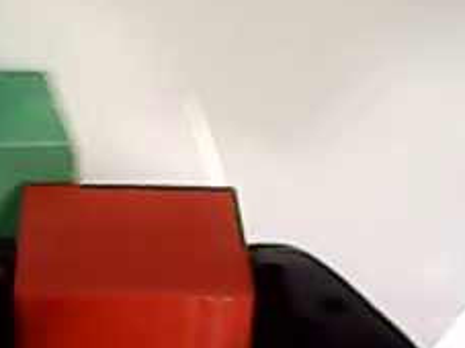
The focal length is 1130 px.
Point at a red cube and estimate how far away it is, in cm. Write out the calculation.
Location: (134, 330)
Opposite edges: (14, 332), (252, 335)
Apparent size = √((252 − 14)² + (335 − 332)²) = 238 px
Physical size ≈ 2.3 cm
Distance = focal length × physical size / apparent size = 1130 × 2.3 / 238 = 10.9 cm
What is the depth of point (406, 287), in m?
0.156
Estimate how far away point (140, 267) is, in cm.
11.0
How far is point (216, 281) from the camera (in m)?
0.107
